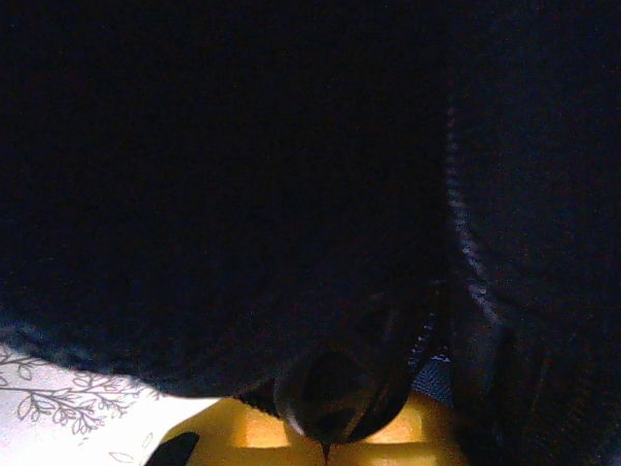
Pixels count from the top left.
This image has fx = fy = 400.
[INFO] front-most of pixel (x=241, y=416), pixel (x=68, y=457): Pixel (x=241, y=416).
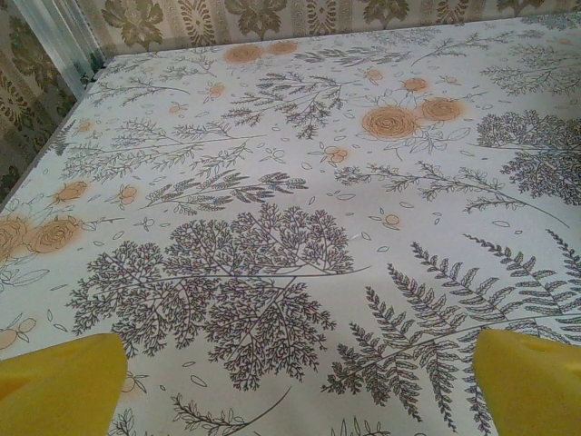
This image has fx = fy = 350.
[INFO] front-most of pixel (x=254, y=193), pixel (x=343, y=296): Pixel (x=343, y=296).
